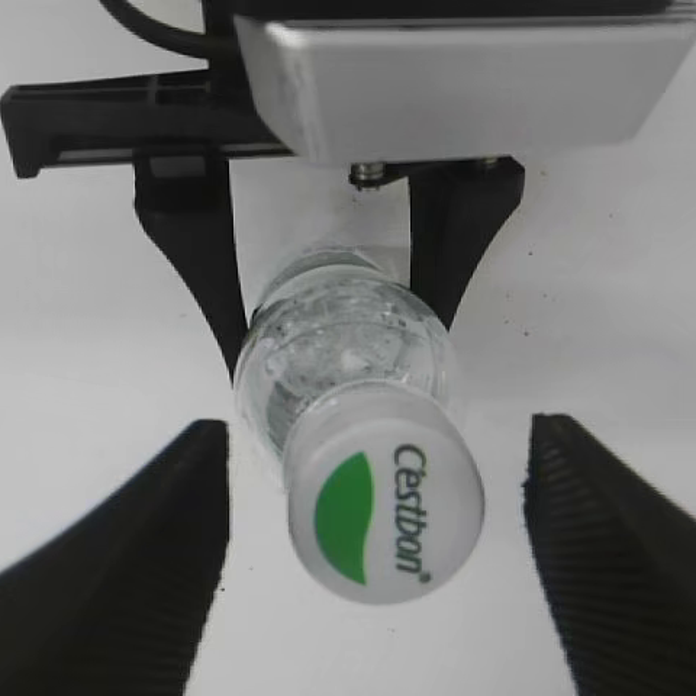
If I wanted my jaws lined up with the cestbon bottle at (345, 350), how far would I slide sideways? Answer: left by 0.3 in
Determine if the end effector, advanced 0.86 in along its pointing direction, would still be short of the cestbon bottle at (345, 350). Return a boolean. Answer: true
Please tell me the depth of the cap at (384, 502) as seen from the camera. Answer: 4.3 in
In the gripper's own coordinates, how far up or down is the cestbon bottle at (345, 350) from its approach axis? Answer: up by 0.1 in
